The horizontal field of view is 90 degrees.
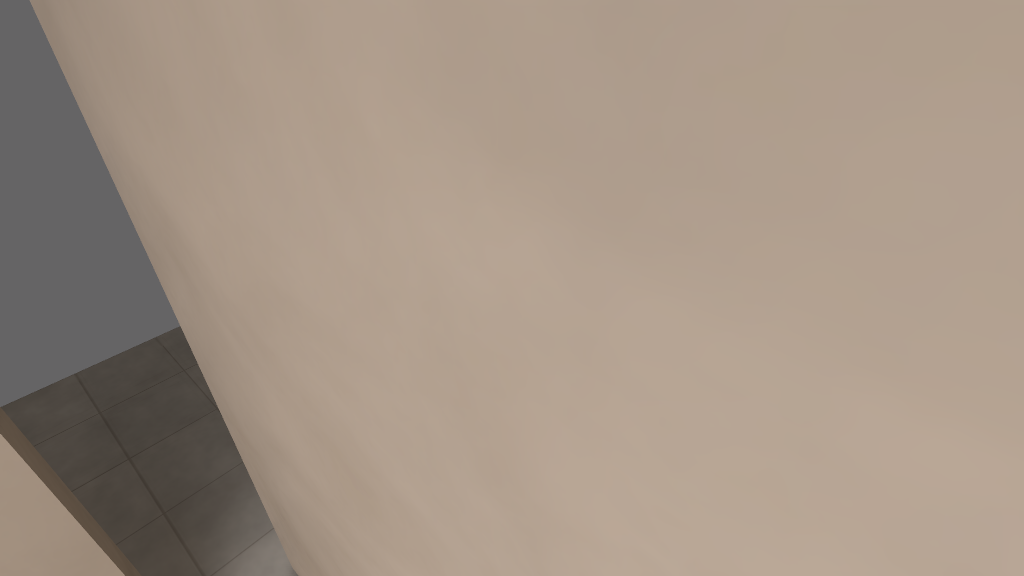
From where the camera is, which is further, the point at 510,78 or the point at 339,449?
the point at 339,449

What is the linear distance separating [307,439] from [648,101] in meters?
0.653

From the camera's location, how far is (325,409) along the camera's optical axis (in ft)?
1.833

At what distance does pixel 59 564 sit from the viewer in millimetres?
946

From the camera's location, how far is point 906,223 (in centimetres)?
13.2

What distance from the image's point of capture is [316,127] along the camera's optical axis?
309mm

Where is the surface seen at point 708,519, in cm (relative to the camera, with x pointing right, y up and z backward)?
(8.8, -10.4, -23.0)

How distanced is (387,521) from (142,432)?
177.5 cm

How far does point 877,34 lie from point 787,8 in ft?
0.071

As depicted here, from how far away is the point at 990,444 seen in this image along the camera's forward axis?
141 millimetres

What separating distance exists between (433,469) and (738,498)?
272mm

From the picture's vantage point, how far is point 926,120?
0.396 feet

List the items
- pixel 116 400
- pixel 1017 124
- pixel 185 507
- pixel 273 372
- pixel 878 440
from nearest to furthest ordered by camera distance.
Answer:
1. pixel 1017 124
2. pixel 878 440
3. pixel 273 372
4. pixel 185 507
5. pixel 116 400

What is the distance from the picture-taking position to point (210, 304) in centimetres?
70.9

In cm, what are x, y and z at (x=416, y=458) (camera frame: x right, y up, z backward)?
(-8.2, -14.6, -44.0)

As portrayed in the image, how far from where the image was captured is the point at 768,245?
158 mm

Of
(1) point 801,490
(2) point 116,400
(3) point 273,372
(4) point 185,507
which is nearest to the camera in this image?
(1) point 801,490

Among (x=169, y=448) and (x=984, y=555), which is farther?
(x=169, y=448)

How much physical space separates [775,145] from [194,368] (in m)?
2.456

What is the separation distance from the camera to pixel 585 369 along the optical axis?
241 mm

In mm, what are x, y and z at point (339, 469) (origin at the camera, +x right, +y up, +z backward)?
(-212, -223, -632)

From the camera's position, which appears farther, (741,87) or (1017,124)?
(741,87)

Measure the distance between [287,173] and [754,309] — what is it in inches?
12.60
